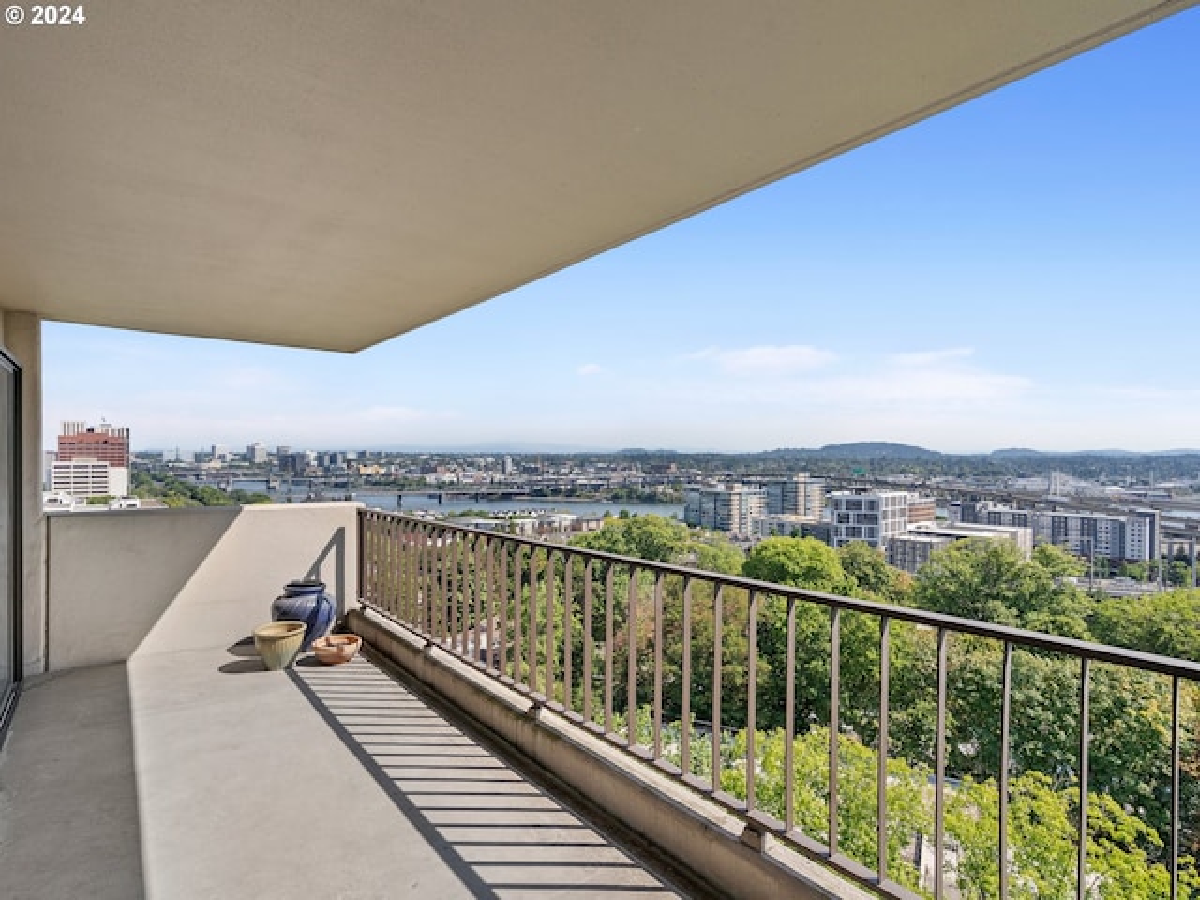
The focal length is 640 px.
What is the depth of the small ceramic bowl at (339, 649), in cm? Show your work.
Endpoints: (312, 648), (361, 644)
Real size: about 32.7 cm
Size in pixels = sqrt((361 - 312)^2 + (648 - 644)^2) = 49 px
Distance from the camera = focal length * real size / size in pixels = 640 * 32.7 / 49 = 427.1 cm
